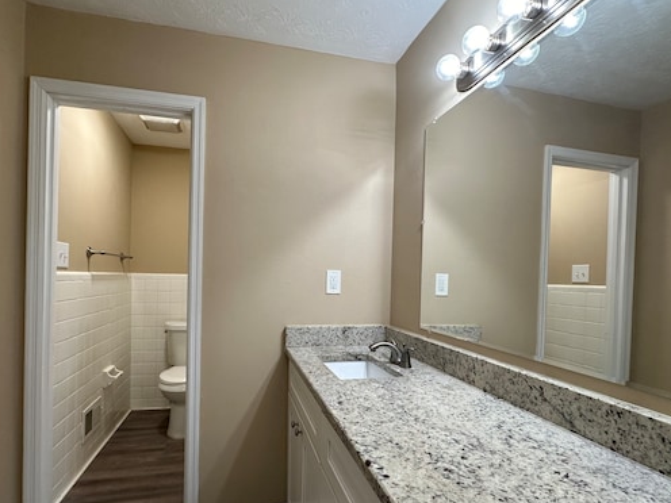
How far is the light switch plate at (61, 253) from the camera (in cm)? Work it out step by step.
Edges: (62, 241), (61, 269)
True span ≈ 15.1 cm
Span in pixels = √((62 − 61)² + (269 − 241)²) = 28 px
Focal length ≈ 340 px
Depth = focal length × true span / span in pixels = 340 × 15.1 / 28 = 183.4 cm
